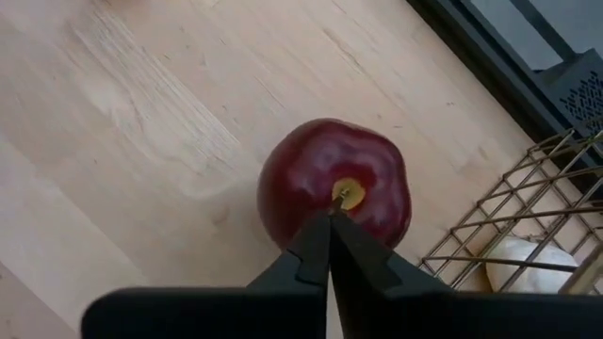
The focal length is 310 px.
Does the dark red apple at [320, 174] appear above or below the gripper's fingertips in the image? In the image, the dark red apple at [320, 174] is above the gripper's fingertips.
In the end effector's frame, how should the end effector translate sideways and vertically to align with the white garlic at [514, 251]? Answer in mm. Shift 120 millimeters to the right and 57 millimeters down.
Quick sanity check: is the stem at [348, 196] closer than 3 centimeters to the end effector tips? yes
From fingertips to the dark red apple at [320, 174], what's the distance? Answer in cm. I'd put it at 2.1 centimeters.
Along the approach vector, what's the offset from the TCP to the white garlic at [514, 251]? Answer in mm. Still 63 millimeters.
